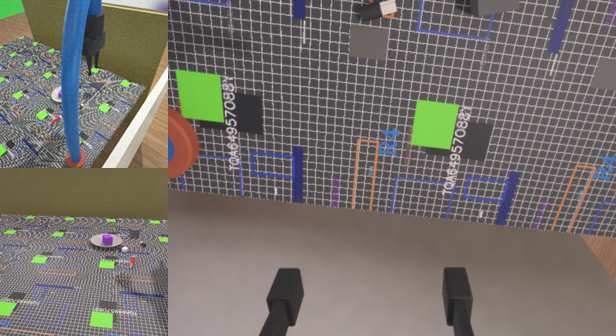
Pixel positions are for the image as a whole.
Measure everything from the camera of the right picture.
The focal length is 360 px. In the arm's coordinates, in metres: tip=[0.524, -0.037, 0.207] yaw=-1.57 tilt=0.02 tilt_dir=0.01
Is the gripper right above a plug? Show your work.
Plug: at (376, 10)
Going straight down, the gripper lands at: (388, 88)
Offset right in the image ≈ -0.010 m
Offset up in the image ≈ 0.080 m
Image right, in the arm's axes = (cos(yaw), sin(yaw)) = (cos(-1.57), sin(-1.57)) = (0.001, -1.000)
Image up, in the arm's axes = (-sin(yaw), cos(yaw)) = (1.000, 0.001)
Move = offset right * image right + offset up * image up = -0.010 * (0.001, -1.000) + 0.080 * (1.000, 0.001) = (0.080, 0.010) m
New position = tip + move = (0.524, -0.037) + (0.080, 0.010) = (0.604, -0.027) m
Length of the move = sqrt(0.080^2 + 0.010^2) = 0.081 m
Lined up (within 0.02 m)? 0.081 >= 0.02, so no
